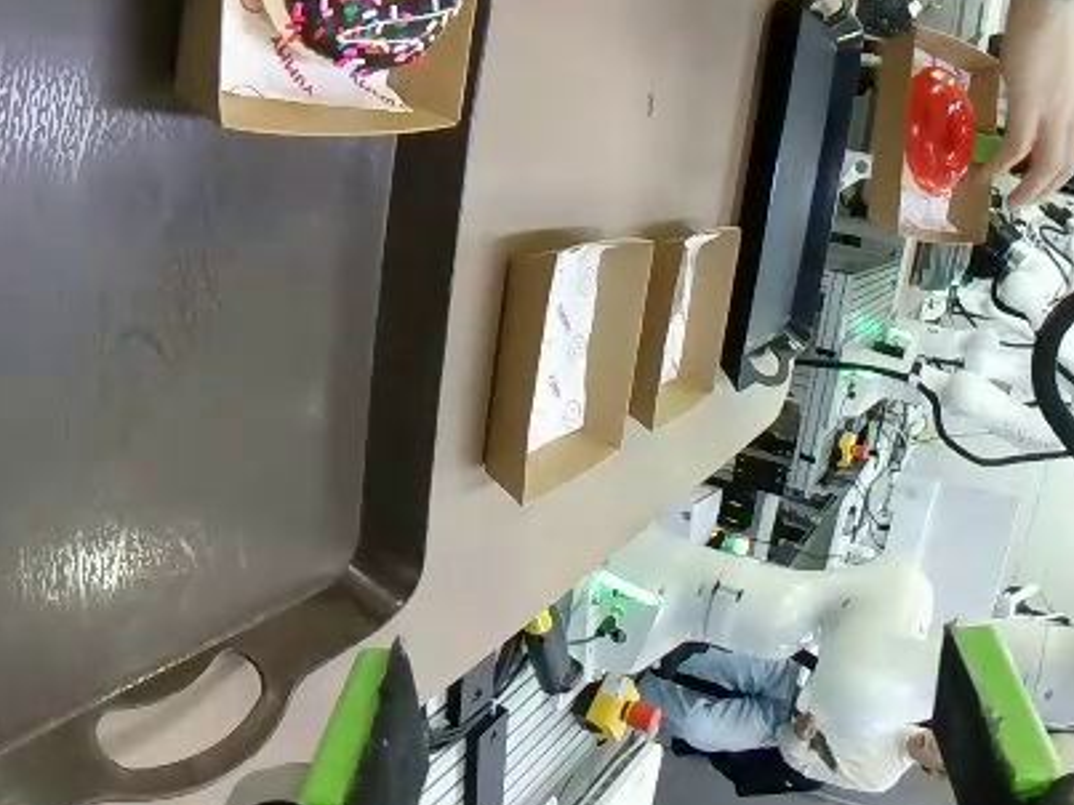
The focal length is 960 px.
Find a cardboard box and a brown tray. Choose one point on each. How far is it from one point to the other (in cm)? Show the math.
Cardboard box: pixel (529, 465), depth ≈ 56.1 cm
Brown tray: pixel (131, 345), depth ≈ 28.3 cm
Gap in the image plane ≈ 11.7 cm
Depth gap = 56.1 − 28.3 = 27.8 cm
Distance = √(gap in the image plane² + depth gap²) = √(11.7² + 27.8²) = 30.2 cm
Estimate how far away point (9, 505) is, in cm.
24.6
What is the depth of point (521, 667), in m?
0.993
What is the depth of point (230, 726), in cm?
33.8
